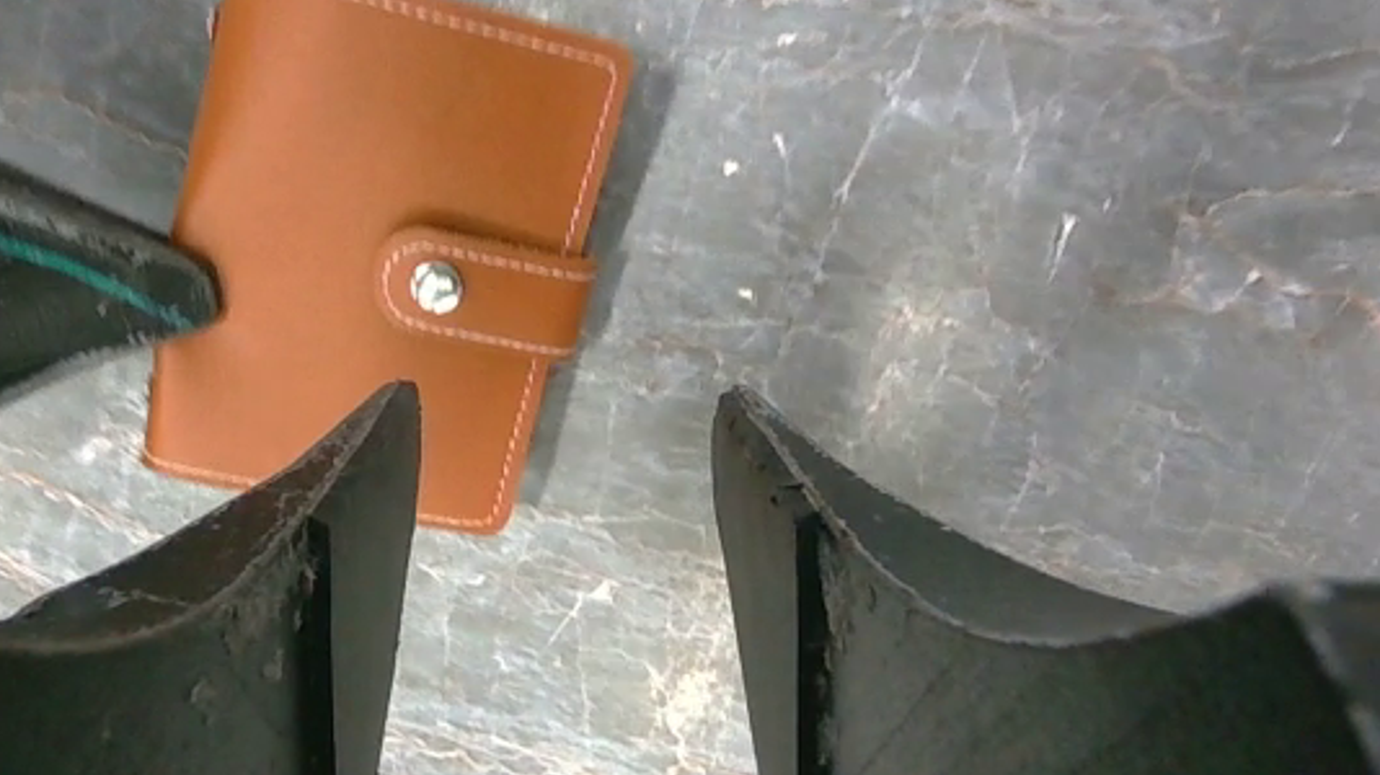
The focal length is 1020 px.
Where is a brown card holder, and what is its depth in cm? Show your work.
Location: (401, 145)
Opposite edges: (179, 204), (589, 288)
Size in the image = √((589 − 179)² + (288 − 204)²) = 419 px
Actual size ≈ 7.9 cm
Depth = focal length × actual size ÷ size in the image = 1020 × 7.9 ÷ 419 = 19.2 cm
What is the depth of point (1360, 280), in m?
0.186
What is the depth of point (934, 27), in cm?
19.4
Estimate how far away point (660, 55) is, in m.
0.205
